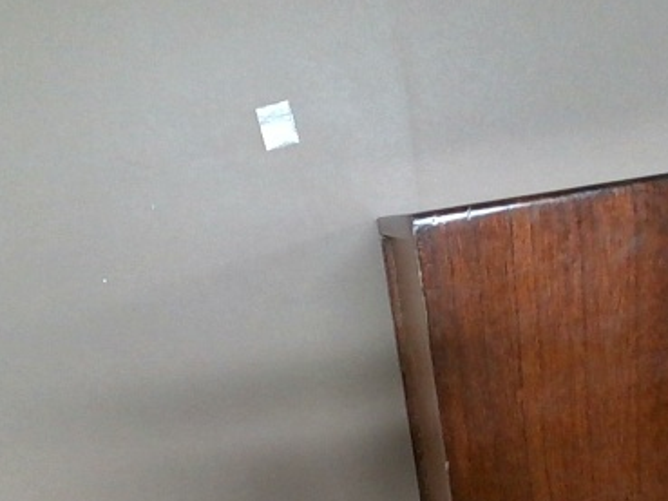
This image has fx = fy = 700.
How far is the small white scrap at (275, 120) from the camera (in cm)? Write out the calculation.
Real size ~ 3.1 cm
Opposite edges: (271, 103), (283, 147)
Size in the image = sqrt((283 - 271)**2 + (147 - 103)**2) = 46 px
Depth = focal length * real size / size in the image = 700 * 3.1 / 46 = 47.2 cm
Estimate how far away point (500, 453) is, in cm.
31.3
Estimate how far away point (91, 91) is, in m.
0.48
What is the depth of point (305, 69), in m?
0.48
